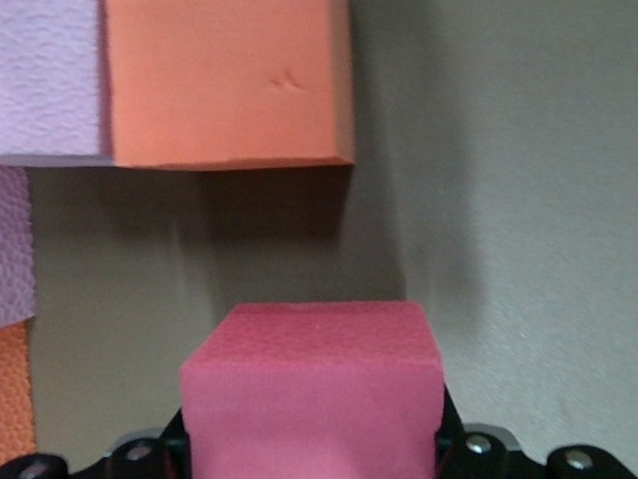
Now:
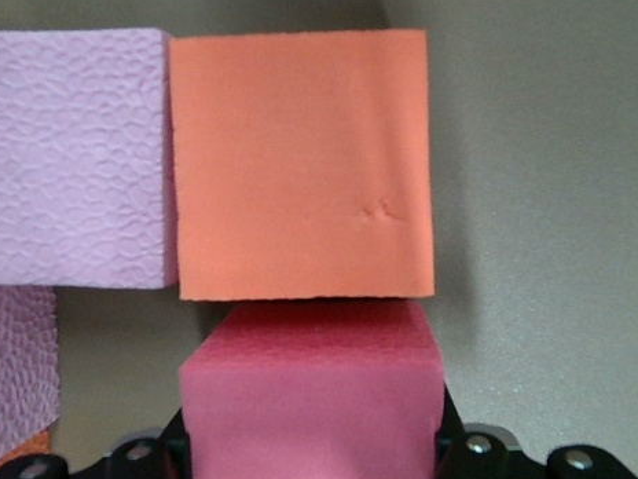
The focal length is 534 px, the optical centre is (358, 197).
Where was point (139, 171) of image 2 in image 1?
[77, 51]
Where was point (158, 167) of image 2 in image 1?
[93, 47]
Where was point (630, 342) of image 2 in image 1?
[557, 239]
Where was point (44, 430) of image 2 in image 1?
[20, 322]
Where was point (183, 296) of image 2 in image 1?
[117, 163]
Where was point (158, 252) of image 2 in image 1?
[94, 122]
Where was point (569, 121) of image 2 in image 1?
[497, 32]
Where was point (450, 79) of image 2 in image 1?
out of view
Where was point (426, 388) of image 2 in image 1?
moved
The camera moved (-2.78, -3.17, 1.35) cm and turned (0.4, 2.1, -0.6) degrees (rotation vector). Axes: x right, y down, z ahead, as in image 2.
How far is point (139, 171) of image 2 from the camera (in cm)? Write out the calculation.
Same point in image 1: (77, 51)
Lens distortion: small
Without the rotation = (77, 51) rotated by (-0.4, -2.1, 0.6) degrees = (54, 49)
Shift in y = 49 - 171 = -122 px
Pixels from centre = 49 - 197 = -148 px
Depth = (focal length · move down - pixels from centre · move ahead) / shift = (534 · (-3.17) - (-148) · 1.35) / (-122) = (-1692.78 - (-199.8)) / (-122) = -1492.98 / (-122) = 12.2 cm
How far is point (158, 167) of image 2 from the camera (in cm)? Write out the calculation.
Same point in image 1: (93, 47)
Lens distortion: small
Without the rotation = (93, 47) rotated by (-0.4, -2.1, 0.6) degrees = (70, 45)
Shift in y = 45 - 167 = -122 px
Pixels from centre = 45 - 197 = -152 px
Depth = (focal length · move down - pixels from centre · move ahead) / shift = (534 · (-3.17) - (-152) · 1.35) / (-122) = (-1692.78 - (-205.2)) / (-122) = -1487.58 / (-122) = 12.2 cm
